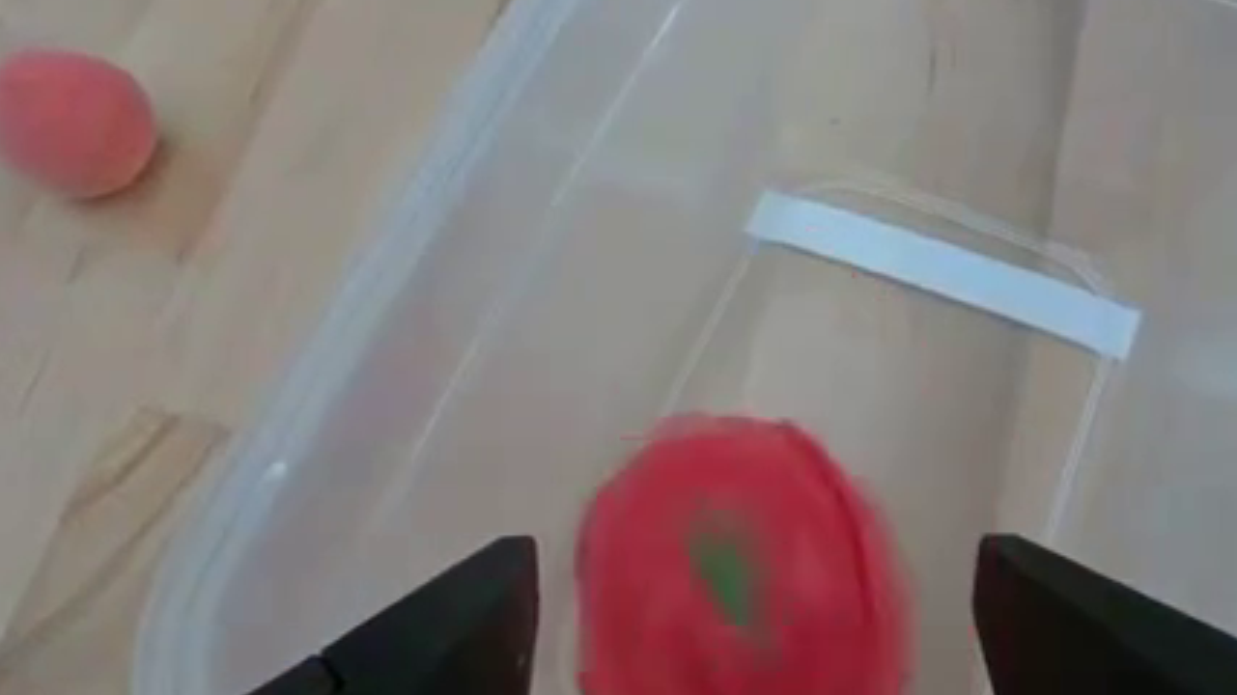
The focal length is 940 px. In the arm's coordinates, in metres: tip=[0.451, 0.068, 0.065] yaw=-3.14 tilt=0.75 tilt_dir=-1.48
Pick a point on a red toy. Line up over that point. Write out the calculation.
Red toy: pixel (68, 111)
Where the gripper would land: (775, 657)
Gap right in the image ≈ -0.151 m
Gap up in the image ≈ 0.113 m
Image right, in the arm's axes = (cos(yaw), sin(yaw)) = (cos(-3.14), sin(-3.14)) = (-1.000, -0.002)
Image up, in the arm's axes = (-sin(yaw), cos(yaw)) = (0.002, -1.000)
Move = gap right * image right + gap up * image up = -0.151 * (-1.000, -0.002) + 0.113 * (0.002, -1.000) = (0.151, -0.113) m
Target = tip + move = (0.451, 0.068) + (0.151, -0.113) = (0.602, -0.045) m
Length of the move = sqrt(0.151^2 + (-0.113)^2) = 0.189 m
Lined up to begin with (within 0.02 m)? 0.189 >= 0.02, so no
